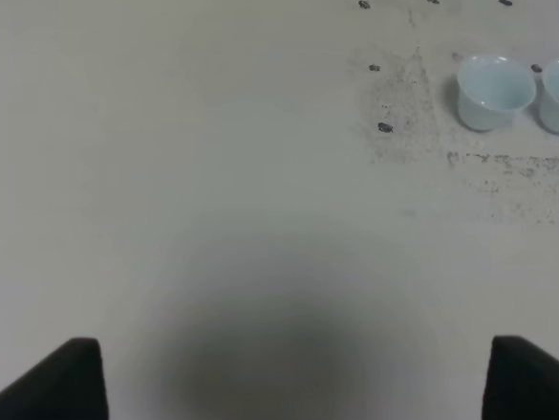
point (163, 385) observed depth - 33.5 cm.
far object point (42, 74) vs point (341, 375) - Point (42, 74).
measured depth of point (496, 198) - 43.6 cm.
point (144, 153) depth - 43.4 cm.
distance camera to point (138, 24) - 51.1 cm.
